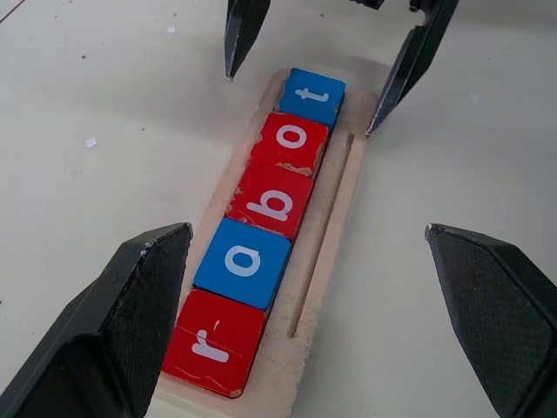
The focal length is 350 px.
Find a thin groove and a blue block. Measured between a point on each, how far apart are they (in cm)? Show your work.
Thin groove: at (302, 296), depth ≈ 13.6 cm
Blue block: at (244, 260), depth ≈ 13.4 cm
Difference across the image ≈ 2.7 cm
Depth difference = 13.6 - 13.4 = 0.2 cm
Straight-line distance = sqrt(difference across the image^2 + depth difference^2) = sqrt(2.7^2 + 0.2^2) = 2.7 cm
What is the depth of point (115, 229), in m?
0.152
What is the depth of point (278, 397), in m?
0.118
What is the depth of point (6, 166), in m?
0.164
